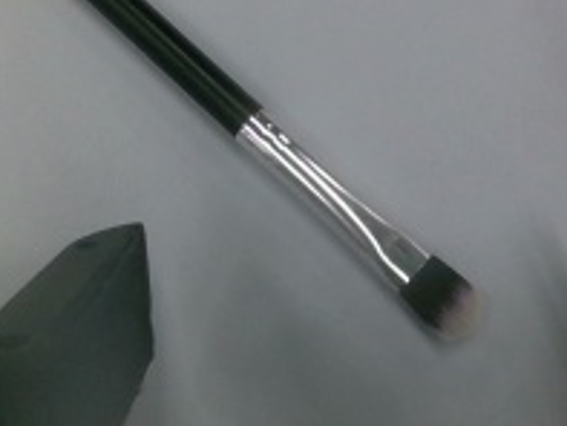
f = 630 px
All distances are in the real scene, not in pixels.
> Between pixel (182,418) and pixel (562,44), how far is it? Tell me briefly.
Close to 9.9 centimeters.
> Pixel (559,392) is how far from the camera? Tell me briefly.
The camera is 10.8 centimeters from pixel (559,392).
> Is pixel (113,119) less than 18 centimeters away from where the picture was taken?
yep
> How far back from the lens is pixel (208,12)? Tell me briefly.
That's 12.2 centimeters.
